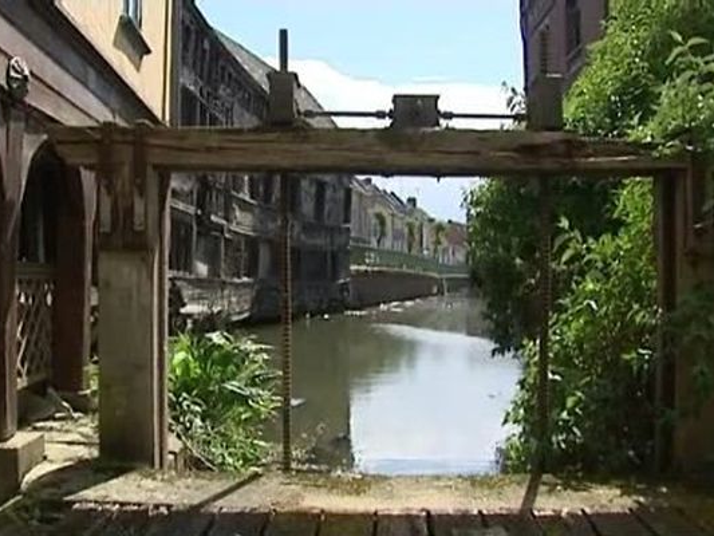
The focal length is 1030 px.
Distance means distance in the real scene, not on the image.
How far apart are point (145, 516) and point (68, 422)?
9.73ft

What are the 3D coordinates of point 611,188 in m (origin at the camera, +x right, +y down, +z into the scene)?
(2.25, -0.71, 9.10)

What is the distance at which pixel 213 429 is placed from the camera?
27.7ft

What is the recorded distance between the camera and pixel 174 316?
62.4 ft

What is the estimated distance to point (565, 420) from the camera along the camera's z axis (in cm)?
636

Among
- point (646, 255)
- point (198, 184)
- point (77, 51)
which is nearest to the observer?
point (646, 255)

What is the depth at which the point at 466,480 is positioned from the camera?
5852 millimetres

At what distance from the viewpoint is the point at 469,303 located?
52.5 m

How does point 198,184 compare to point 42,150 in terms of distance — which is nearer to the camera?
point 42,150

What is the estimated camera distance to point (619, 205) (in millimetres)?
7575

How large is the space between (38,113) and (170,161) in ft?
5.18

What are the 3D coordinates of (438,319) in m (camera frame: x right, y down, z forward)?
(3.47, 2.19, 43.58)

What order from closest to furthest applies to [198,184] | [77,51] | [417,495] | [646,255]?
[417,495] < [646,255] < [77,51] < [198,184]

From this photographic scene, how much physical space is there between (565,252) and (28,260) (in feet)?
13.8

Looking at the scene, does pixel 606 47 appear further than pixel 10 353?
Yes

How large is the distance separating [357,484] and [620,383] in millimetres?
1788

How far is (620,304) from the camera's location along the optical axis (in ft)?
21.2

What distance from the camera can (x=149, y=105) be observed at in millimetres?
11573

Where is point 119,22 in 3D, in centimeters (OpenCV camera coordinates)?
(-226, -235, 976)

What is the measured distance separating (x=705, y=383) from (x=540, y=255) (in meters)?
1.43

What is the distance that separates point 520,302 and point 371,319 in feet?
98.0

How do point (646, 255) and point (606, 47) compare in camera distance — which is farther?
point (606, 47)

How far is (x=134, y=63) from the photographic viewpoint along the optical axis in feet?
35.6
